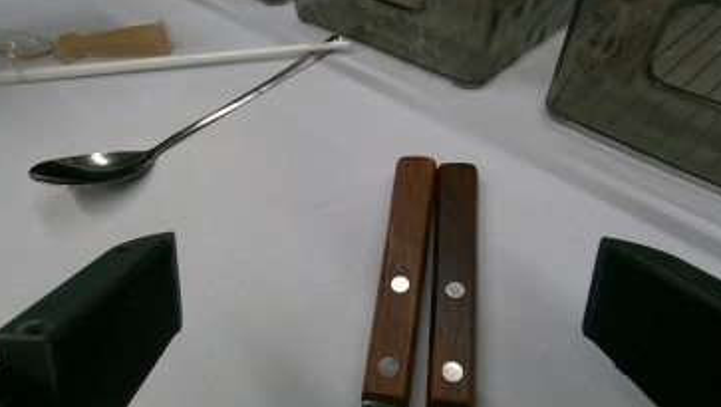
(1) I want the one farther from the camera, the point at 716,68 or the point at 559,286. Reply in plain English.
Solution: Probably the point at 716,68.
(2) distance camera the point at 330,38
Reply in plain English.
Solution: I'd say 271 millimetres.
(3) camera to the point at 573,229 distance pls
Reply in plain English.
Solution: Looks like 161 millimetres.
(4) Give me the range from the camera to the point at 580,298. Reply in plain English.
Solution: About 142 millimetres from the camera.
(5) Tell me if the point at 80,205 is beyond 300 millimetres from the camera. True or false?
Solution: False
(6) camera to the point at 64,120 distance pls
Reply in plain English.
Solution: 241 millimetres from the camera.
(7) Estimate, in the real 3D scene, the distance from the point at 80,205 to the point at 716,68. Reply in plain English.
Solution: Close to 307 millimetres.
